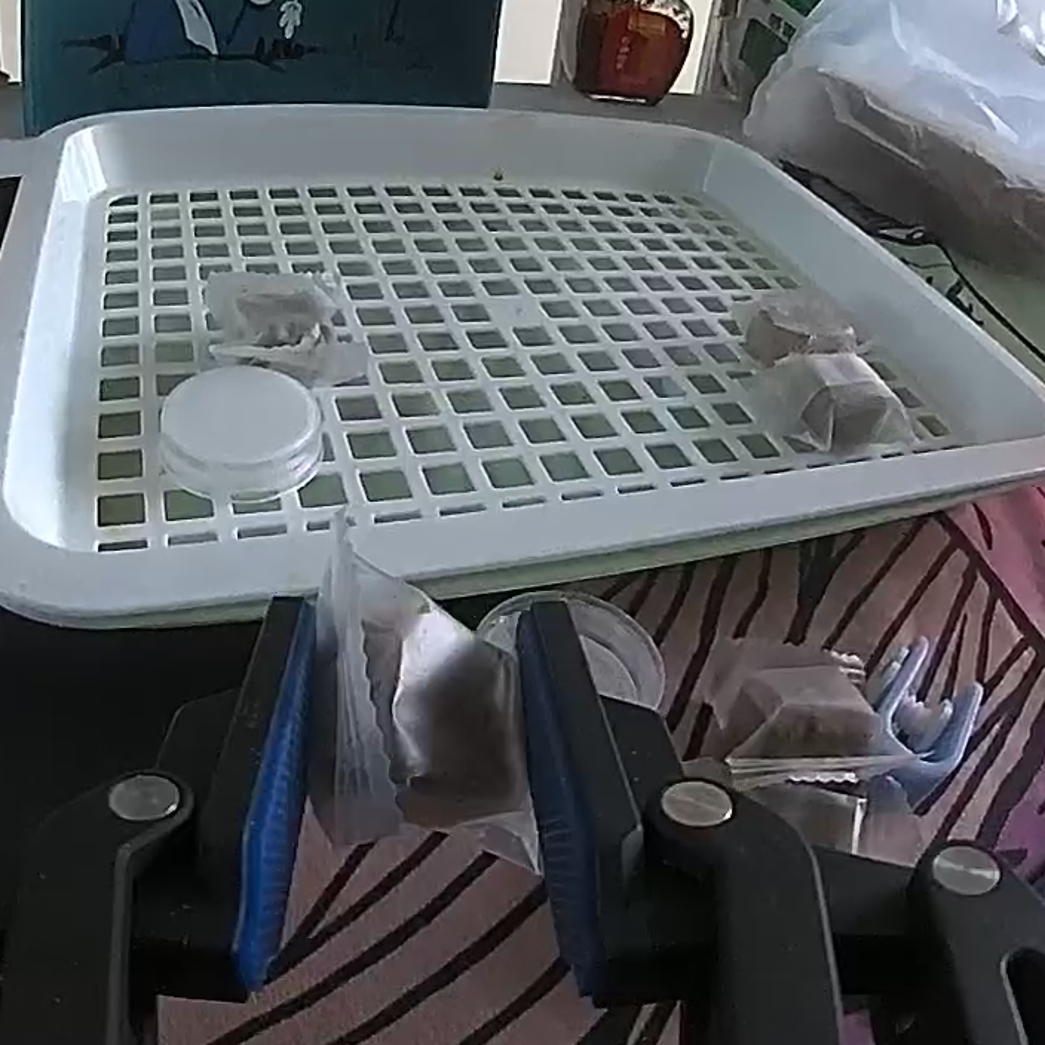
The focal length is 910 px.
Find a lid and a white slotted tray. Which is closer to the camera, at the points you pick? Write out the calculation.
Lid: pixel (236, 429), depth: about 21.0 cm
White slotted tray: pixel (549, 282), depth: about 31.4 cm
Comparison: 21.0 < 31.4
Closer: lid
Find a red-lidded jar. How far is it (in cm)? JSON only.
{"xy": [631, 21], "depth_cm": 53.8}
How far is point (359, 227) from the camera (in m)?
0.33
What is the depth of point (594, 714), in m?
0.09
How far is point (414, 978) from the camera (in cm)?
13.1
